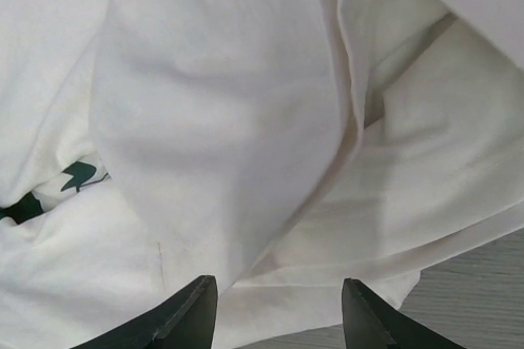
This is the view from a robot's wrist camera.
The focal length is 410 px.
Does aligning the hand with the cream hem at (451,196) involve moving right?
yes
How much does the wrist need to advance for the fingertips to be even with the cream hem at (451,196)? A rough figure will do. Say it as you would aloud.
five centimetres
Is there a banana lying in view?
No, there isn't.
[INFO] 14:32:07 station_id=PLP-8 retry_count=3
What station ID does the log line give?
The log line gives the station ID as PLP-8.
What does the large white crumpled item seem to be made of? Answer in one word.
Fabric
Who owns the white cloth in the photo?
Can't tell from the photo.
